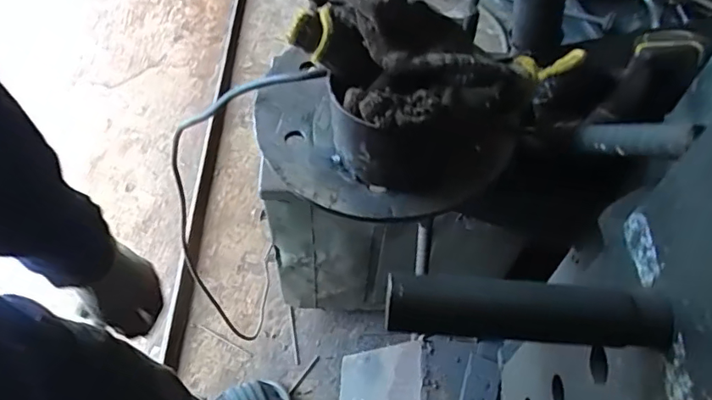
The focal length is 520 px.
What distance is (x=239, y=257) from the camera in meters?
1.339

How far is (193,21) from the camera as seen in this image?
75.52 inches

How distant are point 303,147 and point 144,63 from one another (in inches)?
62.13

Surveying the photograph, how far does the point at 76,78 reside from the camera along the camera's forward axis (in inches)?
73.80

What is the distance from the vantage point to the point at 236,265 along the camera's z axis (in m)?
1.325

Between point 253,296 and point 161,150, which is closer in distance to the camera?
point 253,296

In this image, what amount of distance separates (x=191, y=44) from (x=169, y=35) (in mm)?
104

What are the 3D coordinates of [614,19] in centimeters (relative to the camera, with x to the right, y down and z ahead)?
(30.5, -21.3, 61.6)

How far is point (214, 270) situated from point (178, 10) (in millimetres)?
1125

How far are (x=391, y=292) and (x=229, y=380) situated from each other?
3.272 ft

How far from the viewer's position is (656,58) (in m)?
0.489

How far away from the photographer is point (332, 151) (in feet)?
1.508

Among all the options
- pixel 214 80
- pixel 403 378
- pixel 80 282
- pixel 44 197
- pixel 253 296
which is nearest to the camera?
pixel 44 197

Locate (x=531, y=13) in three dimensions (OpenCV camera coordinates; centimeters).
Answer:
(27.5, -29.4, 81.8)

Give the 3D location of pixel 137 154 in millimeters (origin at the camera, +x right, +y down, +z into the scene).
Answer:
(-656, -136, 1565)

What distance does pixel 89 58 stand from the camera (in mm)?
1868

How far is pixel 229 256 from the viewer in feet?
4.418

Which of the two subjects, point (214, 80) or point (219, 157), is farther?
point (214, 80)

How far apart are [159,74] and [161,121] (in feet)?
0.635

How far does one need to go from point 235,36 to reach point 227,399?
47.07 inches

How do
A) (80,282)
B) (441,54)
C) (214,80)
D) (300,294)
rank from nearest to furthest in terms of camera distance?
(441,54) < (80,282) < (300,294) < (214,80)

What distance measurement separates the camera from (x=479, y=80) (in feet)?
1.253

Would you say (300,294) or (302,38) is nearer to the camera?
(302,38)
